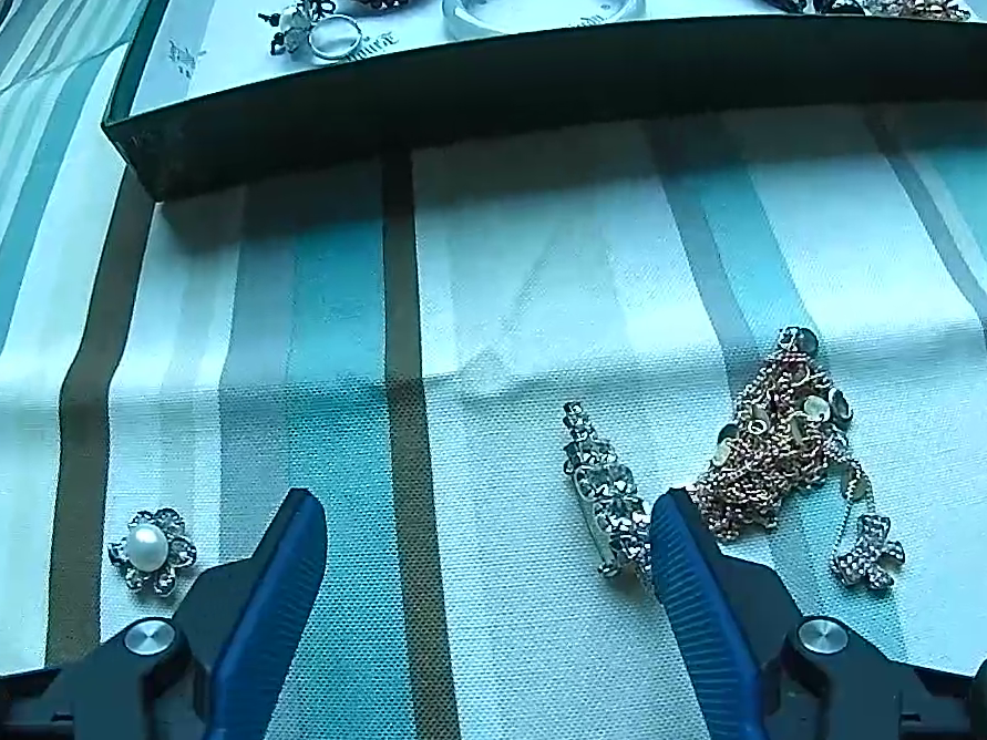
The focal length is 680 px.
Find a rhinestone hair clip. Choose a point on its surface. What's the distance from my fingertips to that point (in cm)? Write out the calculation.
Where the fingertips would meet: at (489, 513), depth ≈ 13.1 cm
Rhinestone hair clip: at (603, 501), depth ≈ 12.2 cm
Forward = object depth - fingertip depth = 12.2 - 13.1 = -0.9 cm
Right of the fingertips ≈ 2.1 cm
Down from the fingertips ≈ -0.4 cm
Distance = √(forward² + right² + down²) = √((-0.9)² + 2.1² + (-0.4)²) = 2.3 cm
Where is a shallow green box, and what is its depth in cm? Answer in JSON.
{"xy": [603, 91], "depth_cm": 17.3}
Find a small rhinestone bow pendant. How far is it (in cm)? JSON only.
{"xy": [869, 551], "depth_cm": 11.8}
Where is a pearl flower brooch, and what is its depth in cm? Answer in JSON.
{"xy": [151, 551], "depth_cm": 12.8}
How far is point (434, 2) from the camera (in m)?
0.22
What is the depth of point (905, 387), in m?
0.14
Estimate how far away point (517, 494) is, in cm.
13.5
